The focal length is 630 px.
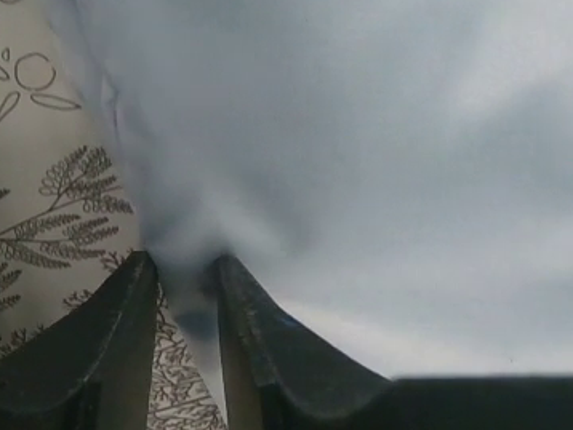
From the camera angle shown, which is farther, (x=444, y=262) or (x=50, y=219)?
(x=444, y=262)

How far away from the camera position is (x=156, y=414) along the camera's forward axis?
173mm

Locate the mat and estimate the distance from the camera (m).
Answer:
(412, 75), 0.135 m

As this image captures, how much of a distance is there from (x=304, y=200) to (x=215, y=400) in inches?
2.55

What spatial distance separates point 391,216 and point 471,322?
41 millimetres

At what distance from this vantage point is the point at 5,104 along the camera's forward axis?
0.123 m

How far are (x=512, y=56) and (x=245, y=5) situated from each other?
0.056 metres

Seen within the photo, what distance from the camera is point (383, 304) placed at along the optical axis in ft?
0.536

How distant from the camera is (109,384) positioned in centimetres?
7.5

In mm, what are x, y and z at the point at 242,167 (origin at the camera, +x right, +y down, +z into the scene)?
(-10, -11, 138)

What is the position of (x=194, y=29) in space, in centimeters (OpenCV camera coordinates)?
(-1.8, -3.7, 12.2)

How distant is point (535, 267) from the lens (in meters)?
0.165

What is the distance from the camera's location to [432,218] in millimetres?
153

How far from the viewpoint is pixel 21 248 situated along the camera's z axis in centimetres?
14.1

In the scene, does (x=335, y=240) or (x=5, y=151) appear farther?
(x=335, y=240)

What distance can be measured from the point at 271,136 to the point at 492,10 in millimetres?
50

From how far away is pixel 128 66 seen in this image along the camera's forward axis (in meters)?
0.123

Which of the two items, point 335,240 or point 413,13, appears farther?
point 335,240
